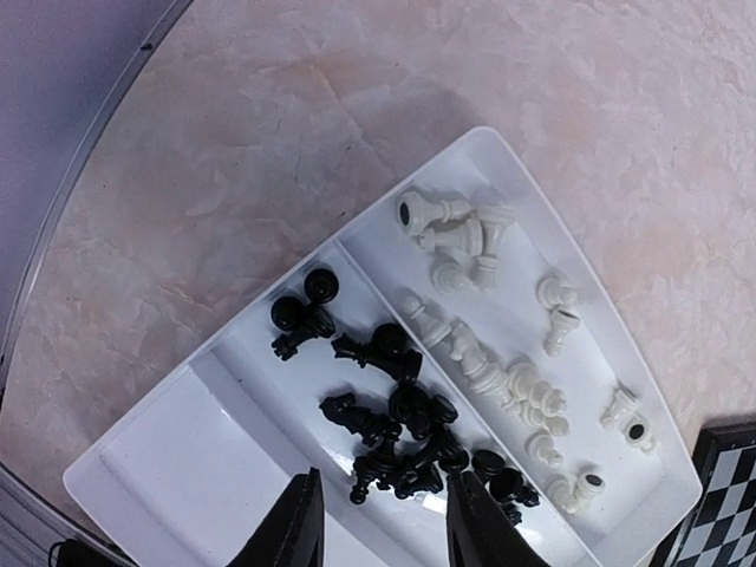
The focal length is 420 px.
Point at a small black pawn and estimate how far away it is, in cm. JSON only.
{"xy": [343, 410], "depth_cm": 18.8}
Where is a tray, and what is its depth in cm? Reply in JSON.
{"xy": [197, 461], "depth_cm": 18.9}
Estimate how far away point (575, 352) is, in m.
0.206
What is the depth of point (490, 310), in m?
0.200
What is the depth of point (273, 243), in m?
0.191
